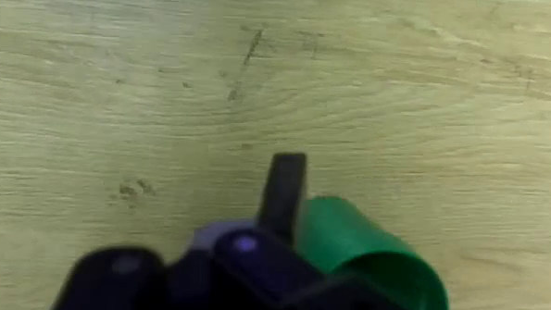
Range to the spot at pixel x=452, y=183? 425 mm
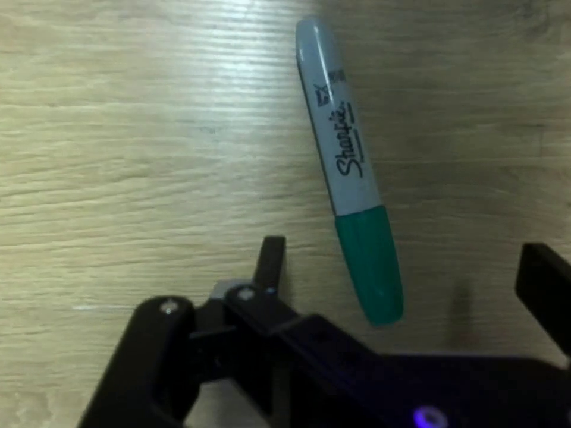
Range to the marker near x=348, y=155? 184 mm
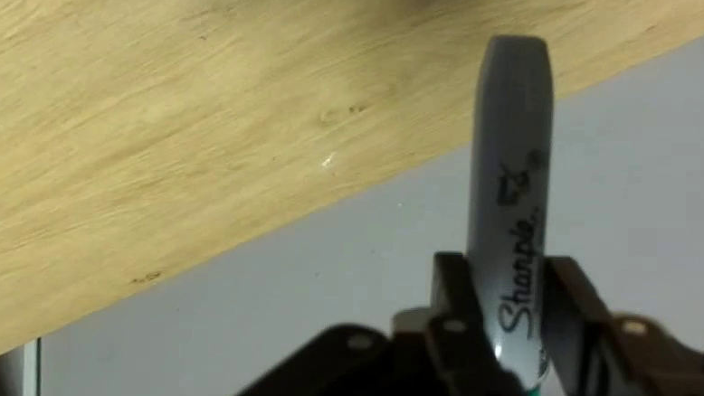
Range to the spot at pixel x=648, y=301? 703 mm
